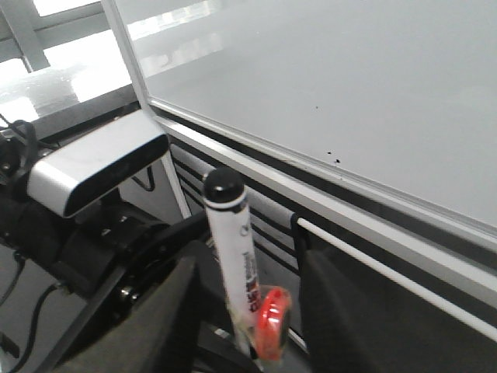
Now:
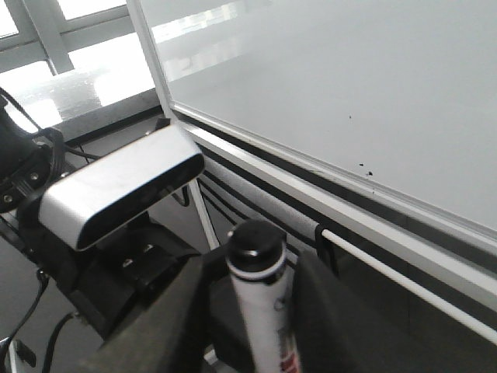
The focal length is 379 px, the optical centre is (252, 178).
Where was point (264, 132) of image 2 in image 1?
[239, 125]
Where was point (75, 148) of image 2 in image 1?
[52, 144]
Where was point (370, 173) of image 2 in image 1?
[338, 161]
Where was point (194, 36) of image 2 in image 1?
[169, 31]
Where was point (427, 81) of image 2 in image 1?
[384, 71]
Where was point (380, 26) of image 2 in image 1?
[341, 20]
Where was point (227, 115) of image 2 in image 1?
[204, 109]
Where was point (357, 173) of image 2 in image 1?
[326, 161]
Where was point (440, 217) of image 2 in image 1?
[401, 199]
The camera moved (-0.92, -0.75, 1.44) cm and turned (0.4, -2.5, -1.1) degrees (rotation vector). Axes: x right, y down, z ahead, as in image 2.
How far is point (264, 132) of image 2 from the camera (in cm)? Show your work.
Match in image 1: (239, 125)
Lens distortion: small
With the camera's turn undone = (239, 125) rotated by (-0.4, 2.5, 1.1) degrees = (257, 128)
Shift in x = 257 - 264 = -7 px, too small to triangulate
Depth by eye ~ 49.5 cm
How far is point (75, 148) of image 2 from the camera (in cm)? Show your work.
Match in image 1: (52, 144)
Lens distortion: small
With the camera's turn undone = (52, 144) rotated by (-0.4, 2.5, 1.1) degrees = (73, 144)
Shift in y = 144 - 148 = -4 px, too small to triangulate
Depth by eye ~ 76.5 cm
